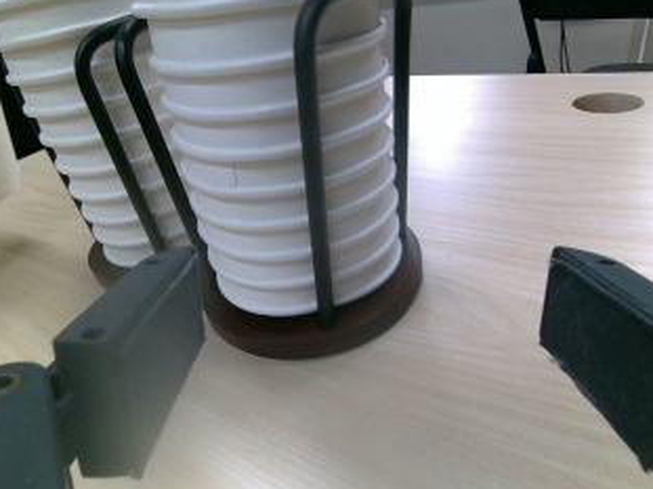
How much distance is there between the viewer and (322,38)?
0.137m

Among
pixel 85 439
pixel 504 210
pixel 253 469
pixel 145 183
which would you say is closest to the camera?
pixel 85 439

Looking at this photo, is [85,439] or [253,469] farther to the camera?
[253,469]

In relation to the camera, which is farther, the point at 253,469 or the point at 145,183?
the point at 145,183

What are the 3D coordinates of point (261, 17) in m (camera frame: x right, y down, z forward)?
(-0.019, -0.065, 0.130)

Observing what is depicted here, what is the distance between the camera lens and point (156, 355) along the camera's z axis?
0.077 metres

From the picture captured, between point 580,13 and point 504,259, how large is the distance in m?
0.869

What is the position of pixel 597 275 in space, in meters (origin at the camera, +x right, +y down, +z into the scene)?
(0.048, 0.006, 0.080)

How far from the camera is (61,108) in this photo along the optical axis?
7.78 inches

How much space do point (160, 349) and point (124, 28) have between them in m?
0.139

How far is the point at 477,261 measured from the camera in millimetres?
222

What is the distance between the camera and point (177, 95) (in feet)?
0.502

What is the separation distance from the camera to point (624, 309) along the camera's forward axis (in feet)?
0.238

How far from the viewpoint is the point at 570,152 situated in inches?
11.82

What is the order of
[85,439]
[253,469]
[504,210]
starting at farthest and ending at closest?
1. [504,210]
2. [253,469]
3. [85,439]

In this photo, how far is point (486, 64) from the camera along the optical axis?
1.506 metres

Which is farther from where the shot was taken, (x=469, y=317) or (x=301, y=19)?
(x=469, y=317)

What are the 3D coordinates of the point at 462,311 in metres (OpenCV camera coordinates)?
(0.058, 0.029, 0.195)

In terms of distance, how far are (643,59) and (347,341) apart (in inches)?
60.35

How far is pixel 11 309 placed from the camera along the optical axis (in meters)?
0.257

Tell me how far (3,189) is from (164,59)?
207mm

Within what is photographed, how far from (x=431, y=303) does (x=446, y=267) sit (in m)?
0.027
